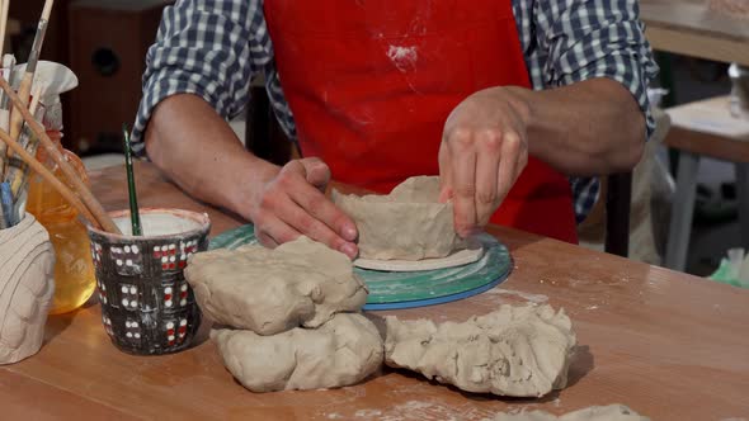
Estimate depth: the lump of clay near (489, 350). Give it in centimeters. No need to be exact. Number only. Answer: 160
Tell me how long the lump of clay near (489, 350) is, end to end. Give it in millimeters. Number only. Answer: 170
